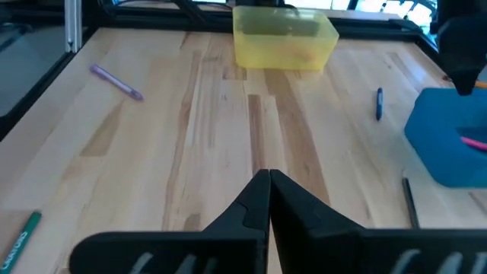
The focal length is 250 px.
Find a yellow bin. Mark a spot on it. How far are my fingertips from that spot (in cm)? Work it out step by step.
Where the fingertips would meet: pixel (272, 179), depth ≈ 10.9 cm
Yellow bin: pixel (284, 37), depth ≈ 41.2 cm
Ahead = object depth - fingertip depth = 41.2 - 10.9 = 30.3 cm
Right of the fingertips ≈ 5.1 cm
Down from the fingertips ≈ -18.6 cm
Total distance = √(ahead² + right² + down²) = √(30.3² + 5.1² + (-18.6)²) = 35.9 cm
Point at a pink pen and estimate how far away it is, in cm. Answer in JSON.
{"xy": [97, 71], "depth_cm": 41.3}
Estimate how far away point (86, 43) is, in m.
0.477
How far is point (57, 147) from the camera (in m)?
0.305
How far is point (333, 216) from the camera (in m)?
0.065
